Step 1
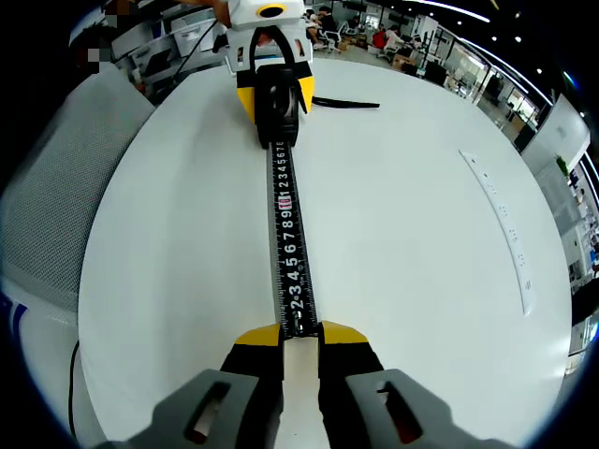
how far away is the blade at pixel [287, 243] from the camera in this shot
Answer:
About 14.4 cm from the camera.
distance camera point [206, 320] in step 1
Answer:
I'd say 12.3 cm.
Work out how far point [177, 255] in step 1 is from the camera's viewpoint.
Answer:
Looks like 14.3 cm.
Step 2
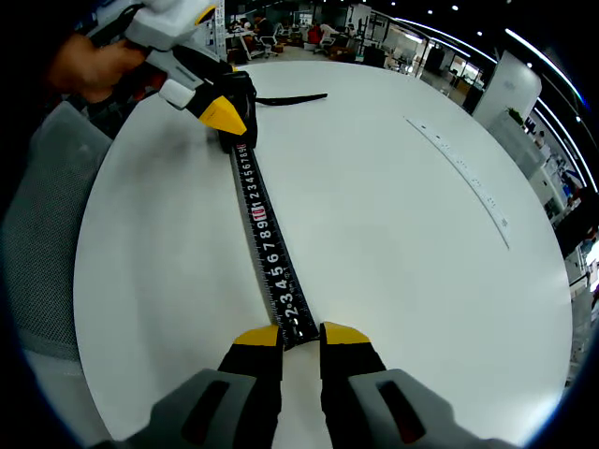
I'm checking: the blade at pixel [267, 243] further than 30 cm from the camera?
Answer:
no
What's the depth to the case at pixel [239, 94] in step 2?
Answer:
It's 15.6 cm away.
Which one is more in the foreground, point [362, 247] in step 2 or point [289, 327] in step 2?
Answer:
Should be point [289, 327] in step 2.
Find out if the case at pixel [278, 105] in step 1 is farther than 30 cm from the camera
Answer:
no
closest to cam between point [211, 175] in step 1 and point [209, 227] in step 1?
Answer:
Point [209, 227] in step 1 is in front.
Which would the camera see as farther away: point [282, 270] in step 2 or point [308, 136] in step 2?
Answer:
Point [308, 136] in step 2 is the farther one.
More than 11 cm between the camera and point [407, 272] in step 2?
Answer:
yes
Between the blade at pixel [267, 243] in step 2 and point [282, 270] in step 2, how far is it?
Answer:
Looks like 2.4 cm.
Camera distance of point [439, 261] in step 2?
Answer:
Roughly 15.8 cm.
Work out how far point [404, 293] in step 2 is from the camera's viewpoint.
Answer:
Its depth is about 14.2 cm.
